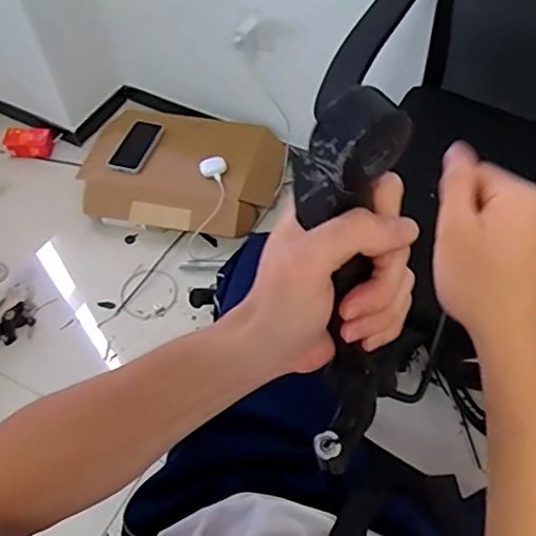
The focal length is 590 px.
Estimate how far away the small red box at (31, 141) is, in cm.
146.3
